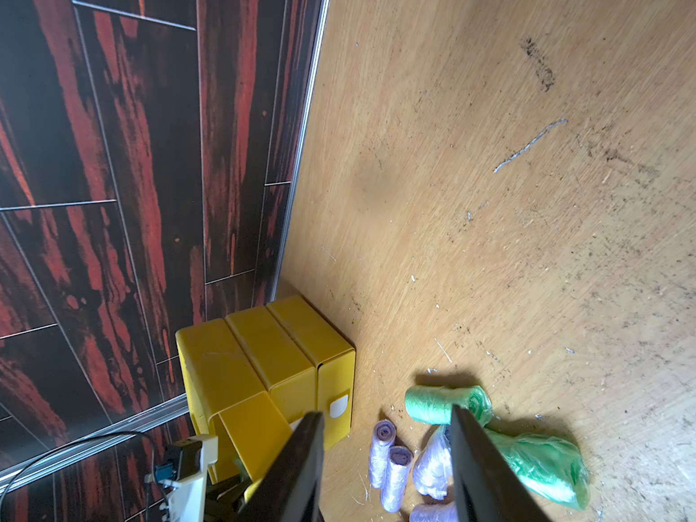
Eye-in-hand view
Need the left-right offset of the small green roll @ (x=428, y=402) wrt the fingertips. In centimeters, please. 5.6 cm right
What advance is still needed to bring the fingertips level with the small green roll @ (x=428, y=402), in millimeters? 181 mm
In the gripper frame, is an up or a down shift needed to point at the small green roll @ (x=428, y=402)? down
